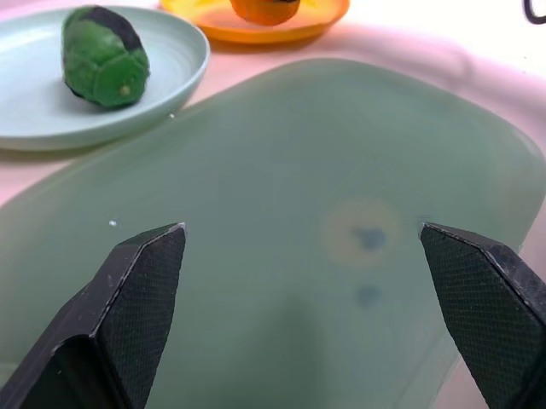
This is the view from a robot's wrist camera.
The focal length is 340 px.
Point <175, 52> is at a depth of 11.5 in.
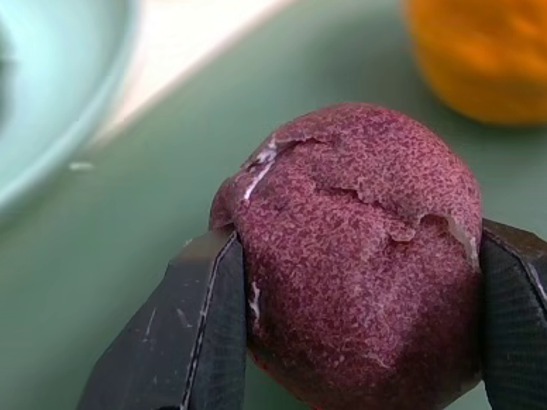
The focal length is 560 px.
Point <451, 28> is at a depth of 5.7 in.
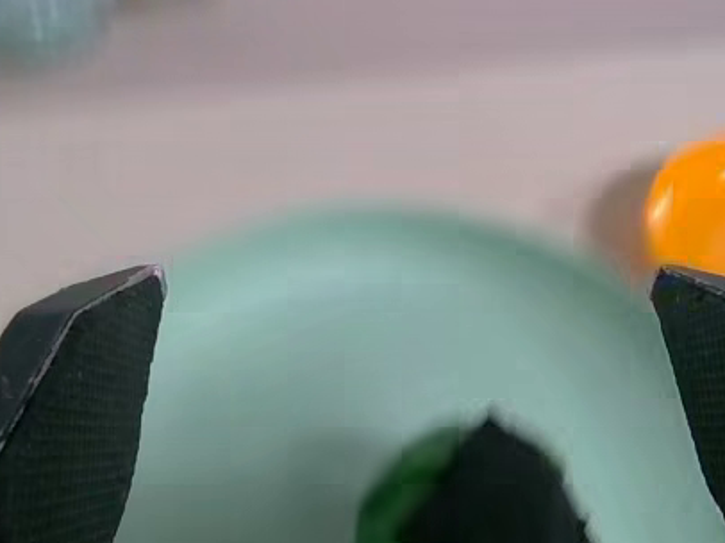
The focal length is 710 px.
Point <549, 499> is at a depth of 5.4 in.
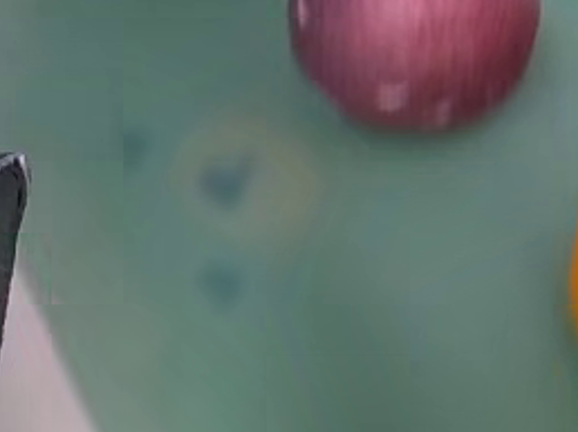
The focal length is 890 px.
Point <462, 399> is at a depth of 7.7 in.
